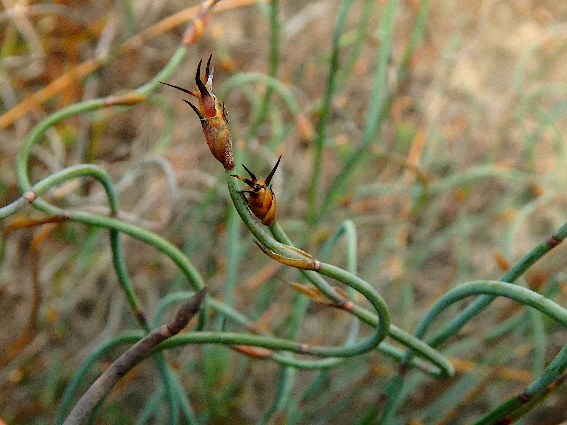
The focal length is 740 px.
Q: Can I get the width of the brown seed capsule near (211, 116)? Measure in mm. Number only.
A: 3
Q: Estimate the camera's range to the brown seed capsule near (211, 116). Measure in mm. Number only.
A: 100
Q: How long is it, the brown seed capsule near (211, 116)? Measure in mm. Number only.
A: 15
